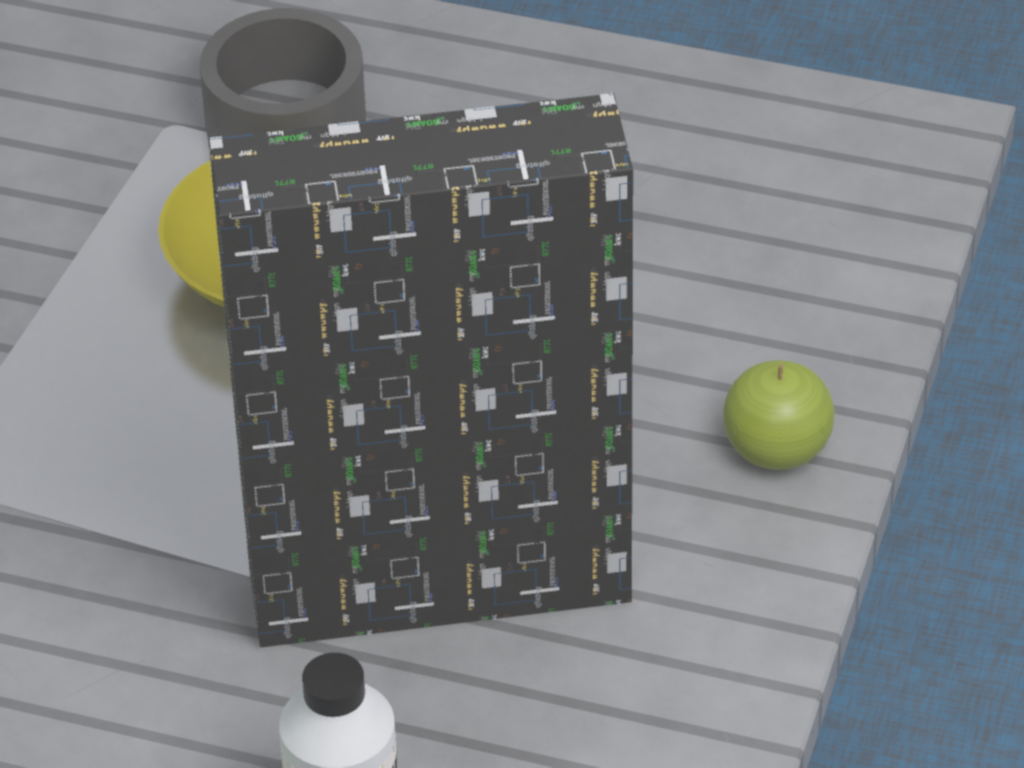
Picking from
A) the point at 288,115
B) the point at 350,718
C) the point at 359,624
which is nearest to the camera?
the point at 350,718

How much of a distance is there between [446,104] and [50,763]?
53.8 cm

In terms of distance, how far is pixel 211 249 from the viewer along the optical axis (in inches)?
91.87

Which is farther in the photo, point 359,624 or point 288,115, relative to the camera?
point 288,115

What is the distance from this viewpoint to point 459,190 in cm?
192.3

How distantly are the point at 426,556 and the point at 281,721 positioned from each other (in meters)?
0.149

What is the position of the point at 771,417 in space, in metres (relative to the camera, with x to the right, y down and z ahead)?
(0.138, 0.018, 2.177)

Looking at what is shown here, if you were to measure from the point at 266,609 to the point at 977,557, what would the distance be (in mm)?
1018

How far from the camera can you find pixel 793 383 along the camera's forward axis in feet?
7.167

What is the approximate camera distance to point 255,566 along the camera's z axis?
2.086m

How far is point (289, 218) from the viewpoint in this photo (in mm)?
1920

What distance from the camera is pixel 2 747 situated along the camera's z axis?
208.8cm

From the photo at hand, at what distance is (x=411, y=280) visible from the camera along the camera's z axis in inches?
77.16

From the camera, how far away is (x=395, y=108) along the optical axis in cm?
242.9

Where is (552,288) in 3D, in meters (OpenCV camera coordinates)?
(0.020, -0.046, 1.977)

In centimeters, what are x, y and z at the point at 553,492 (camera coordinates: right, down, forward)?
(2.1, 5.5, 207.9)

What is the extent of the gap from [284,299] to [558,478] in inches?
7.74

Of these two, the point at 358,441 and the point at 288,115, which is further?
the point at 288,115

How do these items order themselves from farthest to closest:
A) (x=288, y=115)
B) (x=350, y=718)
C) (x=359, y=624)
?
(x=288, y=115) > (x=359, y=624) > (x=350, y=718)

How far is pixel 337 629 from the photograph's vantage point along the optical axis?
212.9 cm

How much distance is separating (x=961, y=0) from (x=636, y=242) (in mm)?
1184

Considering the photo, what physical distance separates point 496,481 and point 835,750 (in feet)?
2.880

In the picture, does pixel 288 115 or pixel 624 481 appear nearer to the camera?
pixel 624 481
